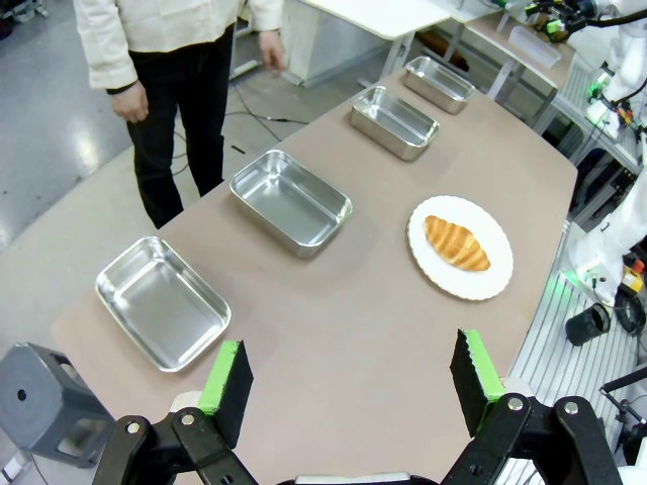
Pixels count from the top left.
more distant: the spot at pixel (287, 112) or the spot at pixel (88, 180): The spot at pixel (287, 112)
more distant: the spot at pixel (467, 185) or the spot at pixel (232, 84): The spot at pixel (232, 84)
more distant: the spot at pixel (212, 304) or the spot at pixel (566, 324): The spot at pixel (566, 324)
